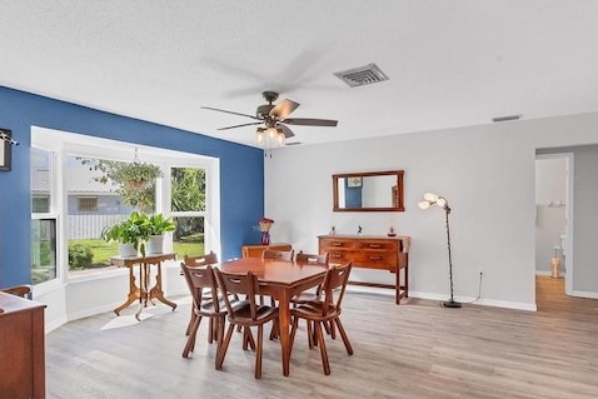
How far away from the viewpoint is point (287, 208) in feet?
20.7

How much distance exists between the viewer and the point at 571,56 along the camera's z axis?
2.42 m

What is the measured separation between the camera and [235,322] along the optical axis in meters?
2.86

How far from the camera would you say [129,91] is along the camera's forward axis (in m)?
3.54

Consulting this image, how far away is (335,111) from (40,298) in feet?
12.2

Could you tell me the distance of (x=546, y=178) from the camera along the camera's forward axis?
6293 mm

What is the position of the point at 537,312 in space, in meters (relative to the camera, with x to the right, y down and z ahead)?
(2.98, 1.41, 4.09)

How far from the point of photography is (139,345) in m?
3.50

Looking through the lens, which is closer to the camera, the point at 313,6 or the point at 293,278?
the point at 313,6

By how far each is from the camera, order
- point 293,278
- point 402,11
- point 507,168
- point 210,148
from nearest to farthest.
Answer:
point 402,11, point 293,278, point 507,168, point 210,148

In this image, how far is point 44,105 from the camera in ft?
12.4

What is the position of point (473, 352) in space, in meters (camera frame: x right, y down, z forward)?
(1.57, 1.37, 2.99)

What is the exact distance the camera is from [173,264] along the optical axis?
18.1 feet

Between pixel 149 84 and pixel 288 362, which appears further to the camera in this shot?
pixel 149 84

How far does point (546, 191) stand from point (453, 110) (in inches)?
152

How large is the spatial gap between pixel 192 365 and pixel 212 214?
3074 mm

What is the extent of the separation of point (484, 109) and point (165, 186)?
447 cm

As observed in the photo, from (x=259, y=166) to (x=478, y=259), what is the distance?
393 centimetres

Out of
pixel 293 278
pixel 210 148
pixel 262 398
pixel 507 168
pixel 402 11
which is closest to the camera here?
pixel 402 11

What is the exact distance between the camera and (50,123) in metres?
3.82

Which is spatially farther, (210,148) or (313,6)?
(210,148)

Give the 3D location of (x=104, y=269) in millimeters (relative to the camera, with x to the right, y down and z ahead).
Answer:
(-2557, 941, 4996)

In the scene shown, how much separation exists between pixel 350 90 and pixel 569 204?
4041 mm
